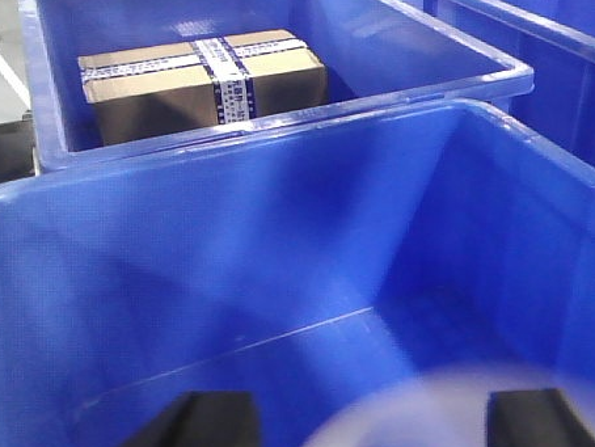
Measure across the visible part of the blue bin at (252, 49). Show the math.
Actual size ~ 34.8 cm
Opposite edges: (29, 81), (436, 23)
Size in pixels = sqrt((436 - 29)**2 + (81 - 23)**2) = 411 px
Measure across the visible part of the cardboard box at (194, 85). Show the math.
Actual size ~ 23.6 cm
Opposite edges: (88, 101), (323, 66)
Size in pixels = sqrt((323 - 88)**2 + (101 - 66)**2) = 238 px
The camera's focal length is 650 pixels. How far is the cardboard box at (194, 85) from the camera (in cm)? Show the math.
Depth = focal length * actual size / size in pixels = 650 * 23.6 / 238 = 64.5 cm
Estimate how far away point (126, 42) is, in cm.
77.5
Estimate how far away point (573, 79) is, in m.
0.600
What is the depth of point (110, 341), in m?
0.414
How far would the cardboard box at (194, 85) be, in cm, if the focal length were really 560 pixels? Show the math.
Depth = focal length * actual size / size in pixels = 560 * 23.6 / 238 = 55.5 cm
